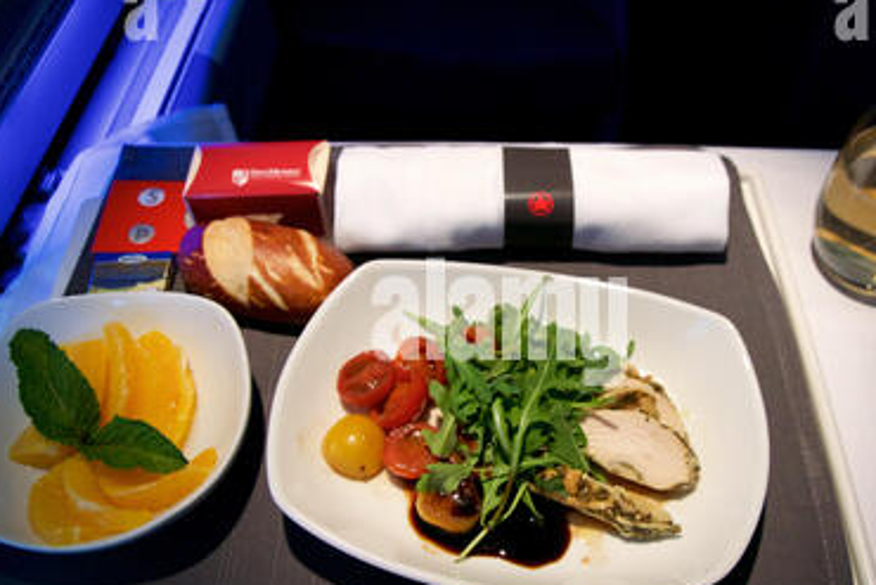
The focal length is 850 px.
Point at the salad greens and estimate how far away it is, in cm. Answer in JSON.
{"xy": [512, 406], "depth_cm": 38.0}
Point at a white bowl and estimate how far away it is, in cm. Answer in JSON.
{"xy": [590, 555], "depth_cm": 36.0}
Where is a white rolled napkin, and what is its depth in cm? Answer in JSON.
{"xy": [477, 197], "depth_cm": 43.2}
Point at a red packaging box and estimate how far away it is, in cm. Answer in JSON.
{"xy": [261, 183], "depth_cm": 42.3}
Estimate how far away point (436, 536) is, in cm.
36.5
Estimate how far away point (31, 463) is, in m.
0.364
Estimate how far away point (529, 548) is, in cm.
36.2
